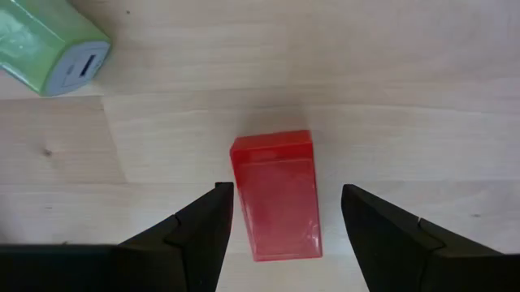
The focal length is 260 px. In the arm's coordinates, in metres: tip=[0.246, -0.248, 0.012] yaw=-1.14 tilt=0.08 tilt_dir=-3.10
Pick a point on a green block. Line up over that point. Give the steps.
Green block: at (51, 42)
Going straight down, the gripper lands at: (286, 188)
Offset right in the image ~ -0.082 m
Offset up in the image ~ 0.060 m
Image right, in the arm's axes = (cos(yaw), sin(yaw)) = (cos(-1.14), sin(-1.14)) = (0.418, -0.909)
Image up, in the arm's axes = (-sin(yaw), cos(yaw)) = (0.909, 0.418)
Move = offset right * image right + offset up * image up = -0.082 * (0.418, -0.909) + 0.060 * (0.909, 0.418) = (0.020, 0.100) m
Goal = tip + move = (0.246, -0.248) + (0.020, 0.100) = (0.266, -0.148) m
Distance to move = sqrt(0.020**2 + 0.100**2) = 0.102 m
Lined up to begin with (within 0.02 m)? 0.102 >= 0.02, so no
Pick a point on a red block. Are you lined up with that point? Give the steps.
Red block: at (276, 195)
Going straight down, the gripper lands at: (286, 188)
Offset right in the image ~ -0.004 m
Offset up in the image ~ -0.004 m
Image right, in the arm's axes = (cos(yaw), sin(yaw)) = (cos(-1.14), sin(-1.14)) = (0.418, -0.909)
Image up, in the arm's axes = (-sin(yaw), cos(yaw)) = (0.909, 0.418)
Move = offset right * image right + offset up * image up = -0.004 * (0.418, -0.909) + (-0.004) * (0.909, 0.418) = (-0.005, 0.002) m
Goal = tip + move = (0.246, -0.248) + (-0.005, 0.002) = (0.241, -0.246) m
Distance to move = sqrt((-0.005)**2 + 0.002**2) = 0.005 m
Lined up (within 0.02 m)? 0.005 < 0.02, so yes
